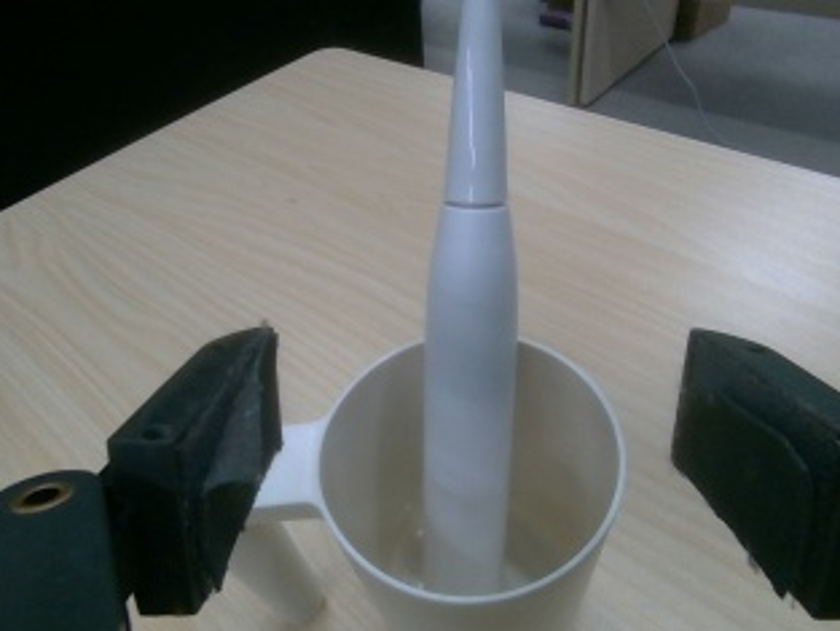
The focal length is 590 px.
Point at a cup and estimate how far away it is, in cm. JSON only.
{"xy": [347, 471], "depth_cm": 16.0}
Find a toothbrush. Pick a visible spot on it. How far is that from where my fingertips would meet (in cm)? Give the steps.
Where the fingertips would meet: at (469, 356), depth ≈ 11.2 cm
Toothbrush: at (473, 302), depth ≈ 13.9 cm
Ahead = object depth - fingertip depth = 13.9 - 11.2 = 2.7 cm
Right of the fingertips ≈ 0.3 cm
Down from the fingertips ≈ -1.1 cm
Distance = √(ahead² + right² + down²) = √(2.7² + 0.3² + (-1.1)²) = 2.9 cm
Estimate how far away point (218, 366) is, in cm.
8.2
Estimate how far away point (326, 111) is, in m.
0.475
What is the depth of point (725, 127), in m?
1.419
